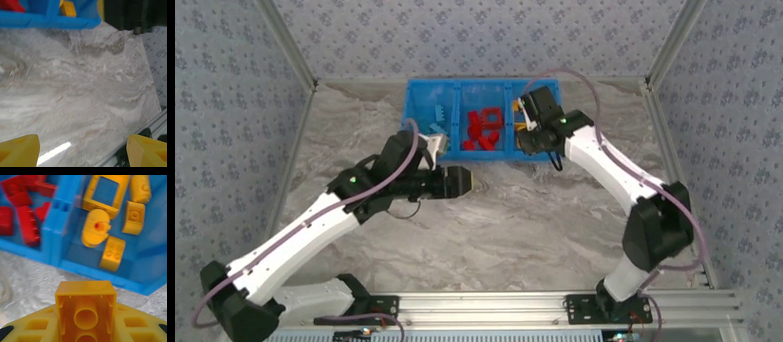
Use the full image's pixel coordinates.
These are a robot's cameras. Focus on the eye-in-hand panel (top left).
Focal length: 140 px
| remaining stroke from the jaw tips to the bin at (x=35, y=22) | 24.8cm |
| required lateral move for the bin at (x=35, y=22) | Left |
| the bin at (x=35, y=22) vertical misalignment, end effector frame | Up: 6.8cm |
